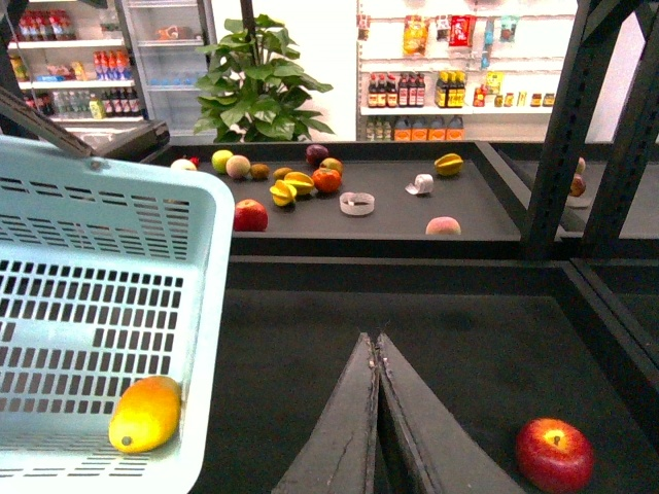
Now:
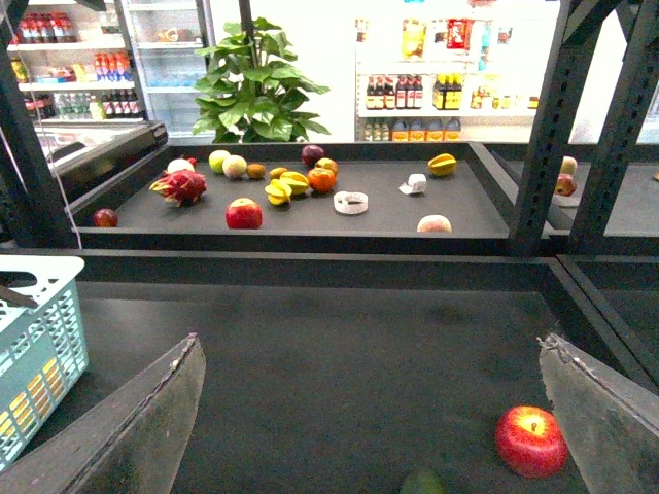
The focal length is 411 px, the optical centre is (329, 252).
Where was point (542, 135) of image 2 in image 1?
[558, 136]
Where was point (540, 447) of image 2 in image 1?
[563, 462]
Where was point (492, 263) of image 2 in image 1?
[505, 267]
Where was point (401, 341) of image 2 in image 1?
[413, 347]
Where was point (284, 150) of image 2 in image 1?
[288, 150]
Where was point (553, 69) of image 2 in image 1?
[571, 68]
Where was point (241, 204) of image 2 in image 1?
[246, 205]
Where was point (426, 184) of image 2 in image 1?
[433, 184]
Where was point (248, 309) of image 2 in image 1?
[256, 314]
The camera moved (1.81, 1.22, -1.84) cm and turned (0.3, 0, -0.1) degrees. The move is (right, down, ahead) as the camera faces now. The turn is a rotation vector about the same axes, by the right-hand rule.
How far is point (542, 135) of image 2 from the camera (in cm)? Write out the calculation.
Same point in image 1: (558, 136)
Lens distortion: small
Without the rotation = (558, 136) rotated by (-0.3, 0, 0.1) degrees = (558, 139)
Parallax in x = 558 − 542 = 16 px
Pixels from centre = 558 − 329 = 229 px
Depth = (focal length × move right − pixels from centre × move ahead) ÷ parallax = (411 × 1.81 − 229 × (-1.84)) ÷ 16 = (743.91 − (-421.36)) ÷ 16 = 1165.27 ÷ 16 = 72.8 cm
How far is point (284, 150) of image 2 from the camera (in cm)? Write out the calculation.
Same point in image 1: (288, 150)
Lens distortion: small
Without the rotation = (288, 150) rotated by (-0.3, 0, 0.1) degrees = (288, 152)
Parallax in x = 288 − 284 = 4 px, too small to triangulate
Depth by eye ≈ 164.0 cm
